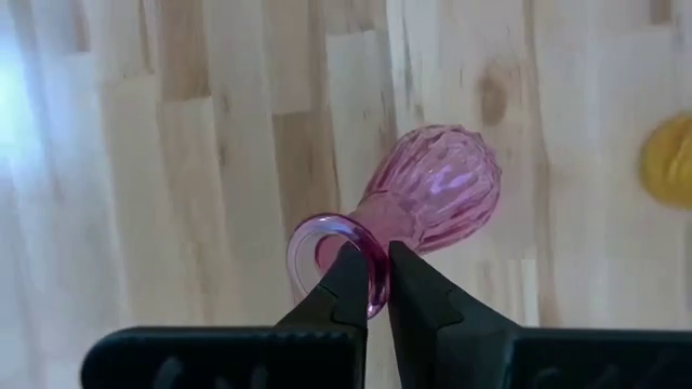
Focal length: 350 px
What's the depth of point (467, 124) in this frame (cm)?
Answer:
around 23.9 cm
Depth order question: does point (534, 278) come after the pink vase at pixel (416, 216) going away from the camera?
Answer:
yes
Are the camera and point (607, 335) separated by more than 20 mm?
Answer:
yes
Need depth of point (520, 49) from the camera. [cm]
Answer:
around 23.1 cm
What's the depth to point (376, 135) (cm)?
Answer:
around 24.6 cm
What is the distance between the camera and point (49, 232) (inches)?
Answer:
around 11.1 in
